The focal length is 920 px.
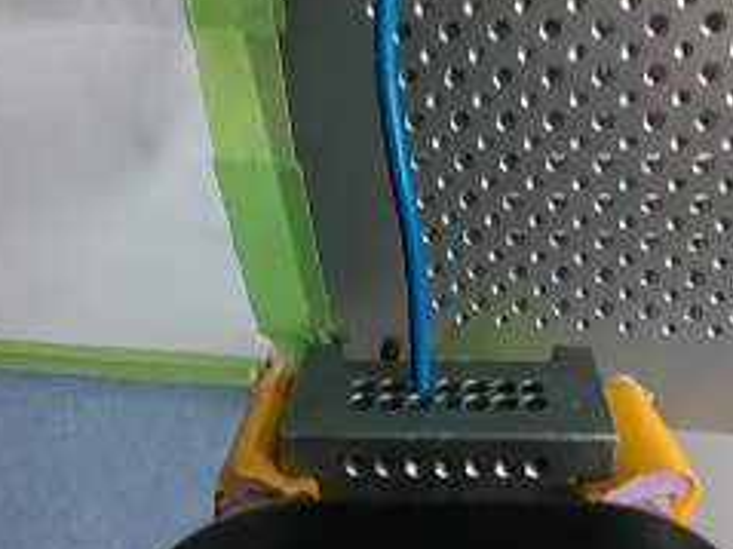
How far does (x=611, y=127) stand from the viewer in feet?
1.216

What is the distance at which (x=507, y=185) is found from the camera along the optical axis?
1.315ft

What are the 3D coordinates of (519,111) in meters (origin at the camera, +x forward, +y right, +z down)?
(0.378, 0.063, -0.067)

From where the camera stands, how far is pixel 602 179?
0.386 meters

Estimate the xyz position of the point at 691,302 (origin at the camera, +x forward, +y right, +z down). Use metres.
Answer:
(0.411, 0.148, 0.013)

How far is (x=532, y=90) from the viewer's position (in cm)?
37.1

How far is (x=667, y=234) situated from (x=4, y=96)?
1.037 ft

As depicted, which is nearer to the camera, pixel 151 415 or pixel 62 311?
pixel 62 311

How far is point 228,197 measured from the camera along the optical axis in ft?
1.469

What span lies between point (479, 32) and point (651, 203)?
10.6 centimetres

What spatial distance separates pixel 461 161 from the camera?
15.88 inches

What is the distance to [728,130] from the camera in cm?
35.7

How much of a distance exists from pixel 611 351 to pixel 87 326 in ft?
0.967

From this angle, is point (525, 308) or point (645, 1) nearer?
point (645, 1)

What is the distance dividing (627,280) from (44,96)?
0.935 ft

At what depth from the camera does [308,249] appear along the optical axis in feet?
1.492

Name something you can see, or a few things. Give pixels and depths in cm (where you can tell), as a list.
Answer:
- dark grey rectangular connector block [449, 415]
- green tape [243, 108]: 41.5 cm

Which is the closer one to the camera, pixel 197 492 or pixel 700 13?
pixel 700 13
